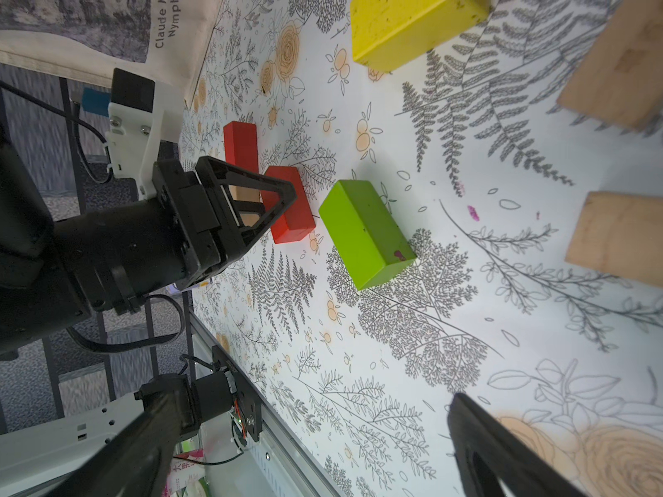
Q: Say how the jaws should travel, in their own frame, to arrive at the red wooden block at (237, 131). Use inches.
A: left by 3.2 in, up by 2.4 in, forward by 10.4 in
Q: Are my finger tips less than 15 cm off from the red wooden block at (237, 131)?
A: no
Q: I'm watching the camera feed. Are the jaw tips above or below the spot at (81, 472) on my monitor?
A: above
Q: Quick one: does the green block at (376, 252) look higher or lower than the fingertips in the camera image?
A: higher
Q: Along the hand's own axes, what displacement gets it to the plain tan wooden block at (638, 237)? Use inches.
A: right by 4.2 in, up by 2.0 in, forward by 0.8 in
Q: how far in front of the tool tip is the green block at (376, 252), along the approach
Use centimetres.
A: 7.8 cm
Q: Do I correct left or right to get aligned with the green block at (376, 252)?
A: right
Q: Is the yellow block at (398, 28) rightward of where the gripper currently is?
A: yes
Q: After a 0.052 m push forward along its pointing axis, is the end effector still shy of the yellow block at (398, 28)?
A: yes
